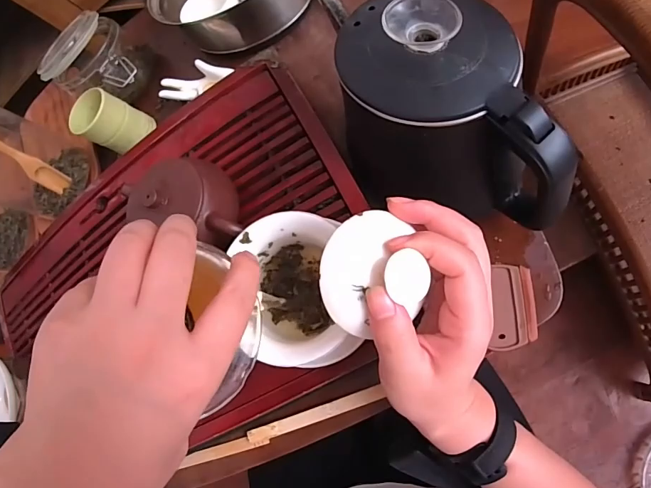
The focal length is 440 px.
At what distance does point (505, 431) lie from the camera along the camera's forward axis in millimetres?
251

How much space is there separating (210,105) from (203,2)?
131 mm

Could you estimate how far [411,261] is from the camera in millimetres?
207

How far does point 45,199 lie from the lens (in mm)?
457

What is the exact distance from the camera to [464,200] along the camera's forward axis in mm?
309

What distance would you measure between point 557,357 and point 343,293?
817 mm

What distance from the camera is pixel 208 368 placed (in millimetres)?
165

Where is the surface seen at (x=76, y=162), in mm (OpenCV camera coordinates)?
(-292, -113, 458)

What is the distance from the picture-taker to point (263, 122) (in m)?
0.349

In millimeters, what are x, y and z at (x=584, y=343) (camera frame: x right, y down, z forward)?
(567, 187, 817)

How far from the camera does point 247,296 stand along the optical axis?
19.5cm

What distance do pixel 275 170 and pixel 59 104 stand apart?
405 mm

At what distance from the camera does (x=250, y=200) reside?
13.42 inches

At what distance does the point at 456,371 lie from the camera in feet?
0.714

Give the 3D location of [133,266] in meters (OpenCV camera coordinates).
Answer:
(-0.078, 0.006, 0.167)

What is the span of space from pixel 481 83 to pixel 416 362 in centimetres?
15.2

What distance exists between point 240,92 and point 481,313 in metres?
0.273
